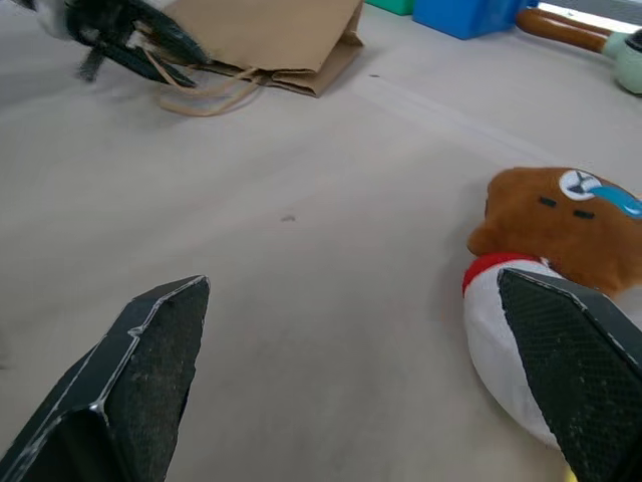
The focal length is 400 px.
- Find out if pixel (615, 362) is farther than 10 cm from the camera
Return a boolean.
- false
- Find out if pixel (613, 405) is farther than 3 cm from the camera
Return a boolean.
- true
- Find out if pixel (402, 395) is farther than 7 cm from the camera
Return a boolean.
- true
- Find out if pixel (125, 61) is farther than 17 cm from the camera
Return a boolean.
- true
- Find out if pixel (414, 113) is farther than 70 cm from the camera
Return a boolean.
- false
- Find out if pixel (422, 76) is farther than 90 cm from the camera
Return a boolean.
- false
